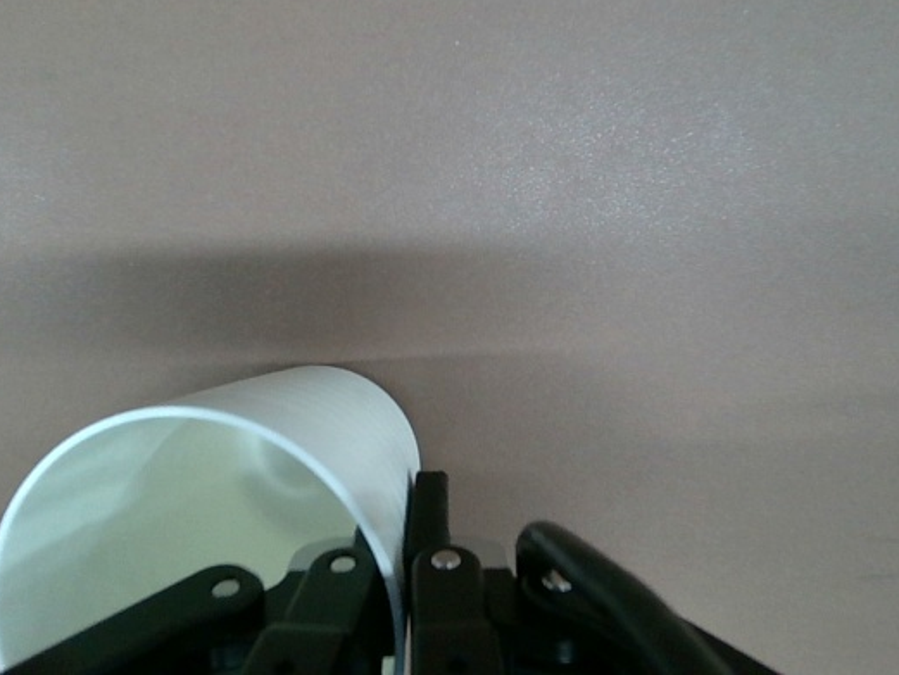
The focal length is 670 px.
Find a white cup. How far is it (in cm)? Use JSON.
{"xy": [247, 472], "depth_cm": 19.9}
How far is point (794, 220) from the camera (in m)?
0.190
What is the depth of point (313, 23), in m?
0.188
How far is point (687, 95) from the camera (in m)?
0.188
